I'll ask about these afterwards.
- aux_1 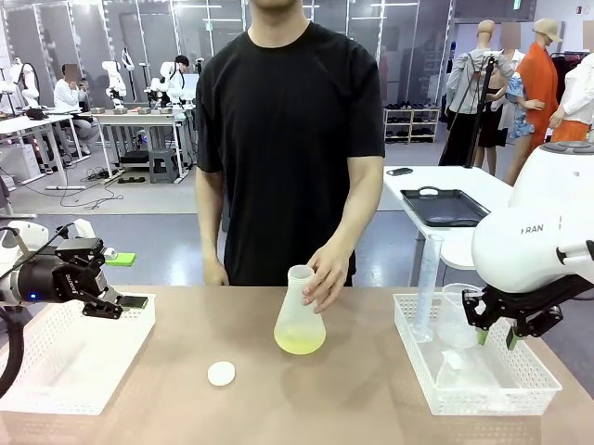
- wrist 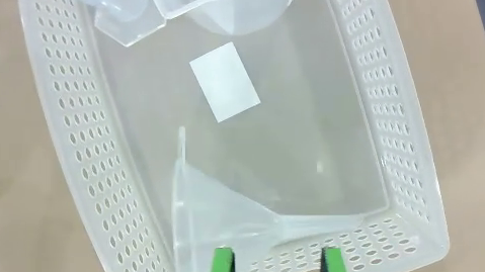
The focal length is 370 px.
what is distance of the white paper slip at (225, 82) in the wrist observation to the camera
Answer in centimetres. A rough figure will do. 27
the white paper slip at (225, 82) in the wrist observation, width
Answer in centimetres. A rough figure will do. 4
